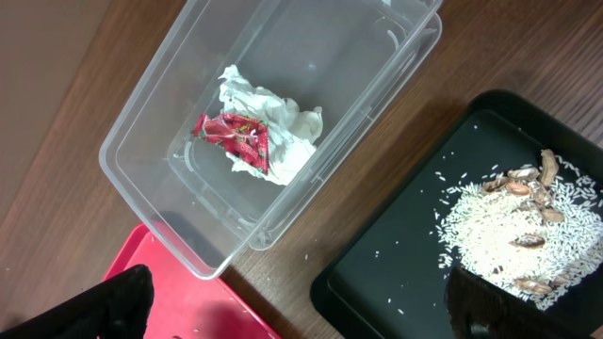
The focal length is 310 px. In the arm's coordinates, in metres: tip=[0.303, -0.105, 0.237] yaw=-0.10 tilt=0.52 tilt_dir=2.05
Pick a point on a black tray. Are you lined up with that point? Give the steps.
Black tray: pixel (503, 132)
Spot straight below the gripper: (367, 202)
Error right in the picture ~ 0.127 m
Error up in the picture ~ 0.070 m
Picture right, in the arm's axes = (cos(yaw), sin(yaw)) = (cos(-0.10), sin(-0.10)) = (0.995, -0.100)
Picture up, in the arm's axes = (-sin(yaw), cos(yaw)) = (0.100, 0.995)
Move = error right * picture right + error up * picture up = 0.127 * (0.995, -0.100) + 0.070 * (0.100, 0.995) = (0.133, 0.057) m
Goal = tip + move = (0.303, -0.105) + (0.133, 0.057) = (0.436, -0.048) m
Distance to move = sqrt(0.133**2 + 0.057**2) = 0.145 m
Lined up (within 0.02 m)? 0.145 >= 0.02, so no
